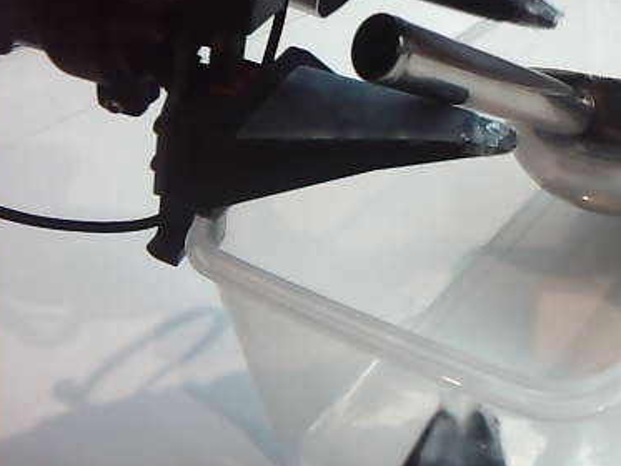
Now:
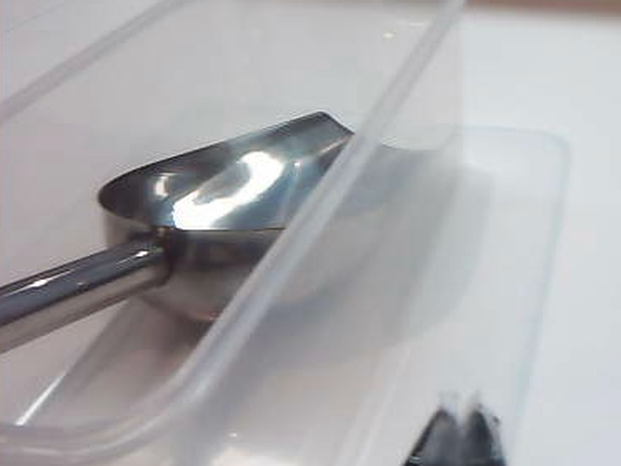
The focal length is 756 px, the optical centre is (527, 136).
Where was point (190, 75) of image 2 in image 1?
[559, 53]
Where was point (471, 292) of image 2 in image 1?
out of view
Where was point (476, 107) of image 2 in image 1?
out of view
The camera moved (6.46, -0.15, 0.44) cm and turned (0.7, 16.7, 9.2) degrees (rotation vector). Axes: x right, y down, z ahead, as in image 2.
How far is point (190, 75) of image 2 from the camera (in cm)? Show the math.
In image 1: (559, 53)
Lens distortion: small
With the camera's turn undone = (559, 53) rotated by (-0.7, -16.7, -9.2) degrees = (322, 74)
Disparity in x = 322 - 190 = 132 px
Pixels from centre = 322 - 527 = -205 px
Depth = (focal length × move right - pixels from centre × move ahead) / disparity = (756 × 6.46 - (-205) × 0.44) / 132 = (4883.76 - (-90.2)) / 132 = 4973.96 / 132 = 37.7 cm
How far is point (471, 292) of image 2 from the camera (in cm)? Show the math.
In image 1: out of view, so can't triangulate
Depth ≈ 33.4 cm
